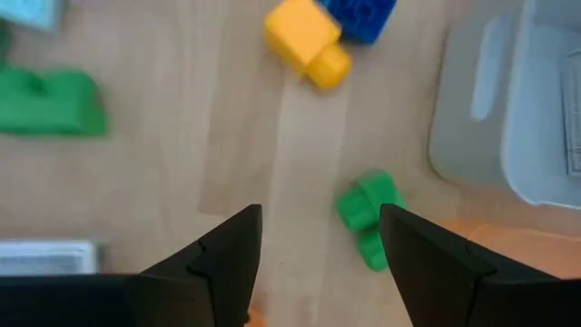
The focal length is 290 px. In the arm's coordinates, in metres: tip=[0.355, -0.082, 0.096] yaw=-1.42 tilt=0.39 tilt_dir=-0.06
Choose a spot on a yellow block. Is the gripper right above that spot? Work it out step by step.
Yellow block: at (307, 41)
Spot straight below the gripper: (295, 195)
Gap right in the image ≈ 0.003 m
Gap up in the image ≈ 0.095 m
Image right, in the arm's axes = (cos(yaw), sin(yaw)) = (cos(-1.42), sin(-1.42)) = (0.150, -0.989)
Image up, in the arm's axes = (-sin(yaw), cos(yaw)) = (0.989, 0.150)
Move = gap right × image right + gap up × image up = 0.003 × (0.150, -0.989) + 0.095 × (0.989, 0.150) = (0.094, 0.011) m
Target = tip + move = (0.355, -0.082) + (0.094, 0.011) = (0.449, -0.071) m
Distance to move = √(0.094² + 0.011²) = 0.095 m
Lined up (within 0.02 m)? 0.095 ≥ 0.02, so no
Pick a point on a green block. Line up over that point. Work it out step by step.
Green block: at (369, 216)
Spot straight below the gripper: (295, 195)
Gap right in the image ≈ 0.044 m
Gap up in the image ≈ -0.011 m
Image right, in the arm's axes = (cos(yaw), sin(yaw)) = (cos(-1.42), sin(-1.42)) = (0.150, -0.989)
Image up, in the arm's axes = (-sin(yaw), cos(yaw)) = (0.989, 0.150)
Move = gap right × image right + gap up × image up = 0.044 × (0.150, -0.989) + (-0.011) × (0.989, 0.150) = (-0.004, -0.045) m
Target = tip + move = (0.355, -0.082) + (-0.004, -0.045) = (0.351, -0.127) m
Distance to move = √((-0.004)² + (-0.045)²) = 0.045 m
Lined up to begin with (within 0.02 m)? 0.045 ≥ 0.02, so no
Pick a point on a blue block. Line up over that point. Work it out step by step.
Blue block: at (369, 16)
Spot straight below the gripper: (295, 195)
Gap right in the image ≈ 0.044 m
Gap up in the image ≈ 0.116 m
Image right, in the arm's axes = (cos(yaw), sin(yaw)) = (cos(-1.42), sin(-1.42)) = (0.150, -0.989)
Image up, in the arm's axes = (-sin(yaw), cos(yaw)) = (0.989, 0.150)
Move = gap right × image right + gap up × image up = 0.044 × (0.150, -0.989) + 0.116 × (0.989, 0.150) = (0.121, -0.026) m
Target = tip + move = (0.355, -0.082) + (0.121, -0.026) = (0.476, -0.108) m
Distance to move = √(0.121² + (-0.026)²) = 0.124 m
Lined up to begin with (within 0.02 m)? 0.124 ≥ 0.02, so no
